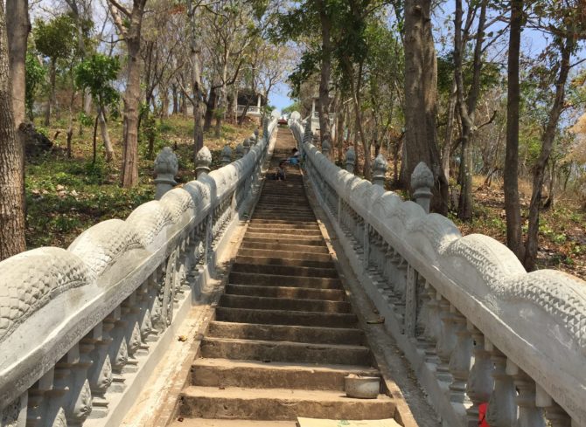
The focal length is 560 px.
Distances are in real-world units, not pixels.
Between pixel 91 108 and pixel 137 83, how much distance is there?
22834mm

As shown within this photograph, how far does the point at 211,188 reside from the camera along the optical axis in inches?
265

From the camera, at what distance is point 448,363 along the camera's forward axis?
3668mm

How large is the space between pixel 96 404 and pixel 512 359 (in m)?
2.19

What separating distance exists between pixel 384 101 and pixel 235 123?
18.9 metres

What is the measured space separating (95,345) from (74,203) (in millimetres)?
9214

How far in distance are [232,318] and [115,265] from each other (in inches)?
102

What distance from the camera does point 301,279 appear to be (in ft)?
21.5

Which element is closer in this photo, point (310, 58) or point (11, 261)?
point (11, 261)

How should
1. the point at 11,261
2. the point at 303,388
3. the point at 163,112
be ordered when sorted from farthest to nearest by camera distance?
the point at 163,112, the point at 303,388, the point at 11,261

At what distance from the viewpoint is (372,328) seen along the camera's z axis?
206 inches

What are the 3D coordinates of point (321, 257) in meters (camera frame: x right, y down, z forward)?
(0.39, 0.60, 7.71)

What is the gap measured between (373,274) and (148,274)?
3.02m

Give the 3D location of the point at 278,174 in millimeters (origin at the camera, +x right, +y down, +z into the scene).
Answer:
(-439, -1198, 17047)

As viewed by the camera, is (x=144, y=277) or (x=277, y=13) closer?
(x=144, y=277)

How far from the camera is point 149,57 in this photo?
28.4 metres

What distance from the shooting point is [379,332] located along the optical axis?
5.14m

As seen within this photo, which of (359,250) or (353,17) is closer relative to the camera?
(359,250)

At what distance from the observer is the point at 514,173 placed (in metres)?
9.34

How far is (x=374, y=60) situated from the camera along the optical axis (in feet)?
69.6

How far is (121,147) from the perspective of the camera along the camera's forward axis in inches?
915

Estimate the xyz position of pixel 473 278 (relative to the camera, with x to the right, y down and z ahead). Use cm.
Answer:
(99, 35, 306)

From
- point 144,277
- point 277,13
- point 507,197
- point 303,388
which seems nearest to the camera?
point 144,277
